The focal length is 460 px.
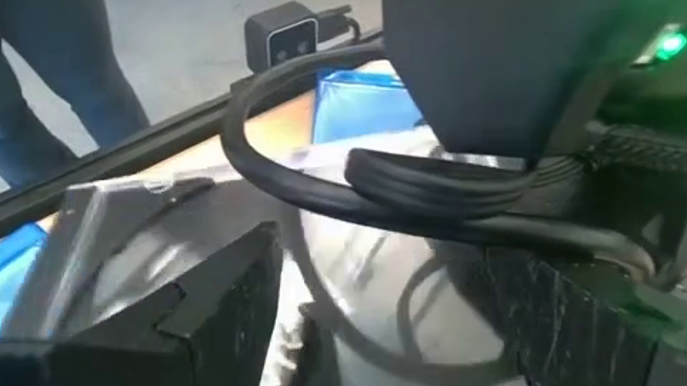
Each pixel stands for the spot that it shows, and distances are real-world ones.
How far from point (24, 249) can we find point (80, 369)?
25.2cm

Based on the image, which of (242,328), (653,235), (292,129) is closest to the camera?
(242,328)

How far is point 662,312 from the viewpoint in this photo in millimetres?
68

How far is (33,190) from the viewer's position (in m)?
0.265

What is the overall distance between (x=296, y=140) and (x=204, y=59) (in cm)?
125.1

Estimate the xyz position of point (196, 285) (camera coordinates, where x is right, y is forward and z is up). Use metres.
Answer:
(-0.024, 0.075, -0.015)

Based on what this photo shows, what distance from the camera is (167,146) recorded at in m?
0.291

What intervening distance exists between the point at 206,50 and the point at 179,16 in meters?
0.215

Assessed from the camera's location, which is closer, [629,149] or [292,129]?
[629,149]

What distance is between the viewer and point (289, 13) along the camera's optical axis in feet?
0.960

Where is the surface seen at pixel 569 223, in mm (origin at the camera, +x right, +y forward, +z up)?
(43, 88, -6)

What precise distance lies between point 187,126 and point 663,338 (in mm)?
283

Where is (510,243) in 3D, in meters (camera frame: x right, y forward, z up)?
(0.032, 0.088, -0.010)

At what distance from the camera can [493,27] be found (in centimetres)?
7.5

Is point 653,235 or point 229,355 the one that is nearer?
point 229,355

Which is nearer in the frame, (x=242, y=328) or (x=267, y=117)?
(x=242, y=328)

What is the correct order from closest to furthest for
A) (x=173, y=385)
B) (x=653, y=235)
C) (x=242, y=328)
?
1. (x=173, y=385)
2. (x=242, y=328)
3. (x=653, y=235)

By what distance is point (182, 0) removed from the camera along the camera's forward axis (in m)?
1.606

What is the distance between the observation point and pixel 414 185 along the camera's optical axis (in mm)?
81

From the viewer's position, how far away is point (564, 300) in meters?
0.079

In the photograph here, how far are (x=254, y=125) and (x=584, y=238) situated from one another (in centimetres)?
25.8

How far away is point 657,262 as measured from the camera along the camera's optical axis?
102 millimetres
